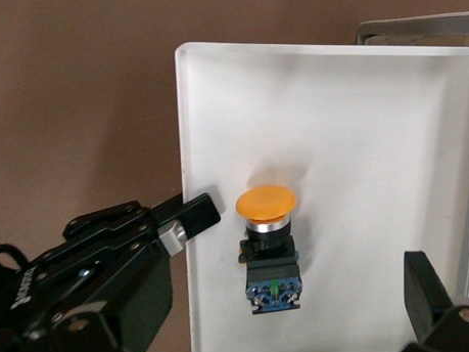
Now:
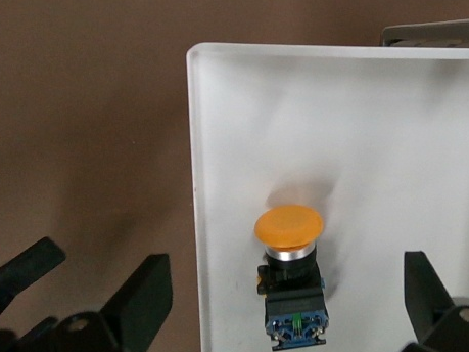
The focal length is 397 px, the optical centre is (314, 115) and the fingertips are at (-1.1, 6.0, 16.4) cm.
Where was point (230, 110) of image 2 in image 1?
[214, 101]
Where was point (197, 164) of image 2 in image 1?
[185, 148]
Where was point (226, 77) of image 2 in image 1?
[210, 72]
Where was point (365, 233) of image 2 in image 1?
[335, 214]
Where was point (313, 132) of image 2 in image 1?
[287, 119]
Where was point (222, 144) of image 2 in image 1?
[207, 131]
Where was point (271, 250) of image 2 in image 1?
[250, 224]
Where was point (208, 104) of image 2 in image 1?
[195, 96]
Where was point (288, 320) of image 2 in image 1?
[266, 287]
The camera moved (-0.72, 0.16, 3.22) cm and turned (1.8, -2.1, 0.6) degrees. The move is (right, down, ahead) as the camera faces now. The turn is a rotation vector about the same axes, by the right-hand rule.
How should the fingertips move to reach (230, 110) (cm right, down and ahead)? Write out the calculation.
Match in image 1: (214, 101)
Lens distortion: small
Without the rotation = (214, 101) rotated by (-1.8, 2.1, -0.6) degrees = (229, 115)
Parallax in y = 115 − 110 = 5 px, too small to triangulate
Depth ≈ 22.4 cm
Right of the camera = (x − centre x) × depth ÷ focal length = (230 − 314) × 22.4 ÷ 397 = -4.7 cm
Down from the camera = (y − centre y) × depth ÷ focal length = (110 − 115) × 22.4 ÷ 397 = -0.3 cm
From the fingertips = (right, down, depth) − fingertips = (-4.7, -0.3, 22.4) − (-1.1, 6.0, 16.4) = (-3.6, -6.3, 6.0) cm
Between the fingers? no
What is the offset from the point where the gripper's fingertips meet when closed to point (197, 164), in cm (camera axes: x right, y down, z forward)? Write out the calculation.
Match in image 1: (185, 148)
Lens distortion: small
Without the rotation = (185, 148) rotated by (-1.8, 2.1, -0.6) degrees = (201, 161)
Parallax in x = 201 − 197 = 4 px, too small to triangulate
Depth ≈ 22.6 cm
Right of the camera = (x − centre x) × depth ÷ focal length = (197 − 314) × 22.6 ÷ 397 = -6.7 cm
Down from the camera = (y − centre y) × depth ÷ focal length = (164 − 115) × 22.6 ÷ 397 = 2.8 cm
From the fingertips = (right, down, depth) − fingertips = (-6.7, 2.8, 22.6) − (-1.1, 6.0, 16.4) = (-5.6, -3.2, 6.2) cm
Between the fingers? no
